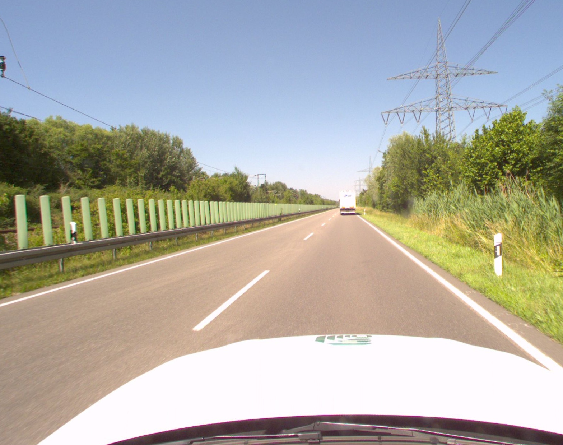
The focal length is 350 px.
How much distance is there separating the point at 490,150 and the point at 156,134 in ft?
260

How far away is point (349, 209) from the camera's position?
5789cm

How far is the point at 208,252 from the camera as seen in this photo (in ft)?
42.4

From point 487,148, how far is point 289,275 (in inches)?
546

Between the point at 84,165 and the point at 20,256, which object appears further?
the point at 84,165

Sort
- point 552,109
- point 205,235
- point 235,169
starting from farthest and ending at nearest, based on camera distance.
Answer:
1. point 235,169
2. point 205,235
3. point 552,109

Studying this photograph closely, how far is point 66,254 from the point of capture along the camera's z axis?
9.60 metres

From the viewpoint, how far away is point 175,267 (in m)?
9.97

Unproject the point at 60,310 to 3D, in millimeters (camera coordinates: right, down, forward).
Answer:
(-3355, 1334, 6206)

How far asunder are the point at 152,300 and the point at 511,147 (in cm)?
1582

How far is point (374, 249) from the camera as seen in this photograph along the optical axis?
1164 centimetres

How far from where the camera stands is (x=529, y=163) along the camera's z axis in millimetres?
14066

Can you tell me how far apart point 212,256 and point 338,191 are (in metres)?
44.5

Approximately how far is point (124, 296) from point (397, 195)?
132 ft

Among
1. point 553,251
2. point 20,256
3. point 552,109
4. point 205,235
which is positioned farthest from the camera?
point 205,235

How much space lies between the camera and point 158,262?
11.2 meters

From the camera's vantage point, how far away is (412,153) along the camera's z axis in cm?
2993

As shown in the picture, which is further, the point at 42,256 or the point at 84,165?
the point at 84,165

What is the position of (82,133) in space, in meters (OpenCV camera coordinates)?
(-33.22, -15.32, 65.57)

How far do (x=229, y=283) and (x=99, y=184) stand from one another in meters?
67.5

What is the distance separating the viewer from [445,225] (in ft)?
45.5

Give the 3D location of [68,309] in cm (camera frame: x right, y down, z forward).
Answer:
(-323, 132, 617)

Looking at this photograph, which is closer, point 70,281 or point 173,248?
point 70,281
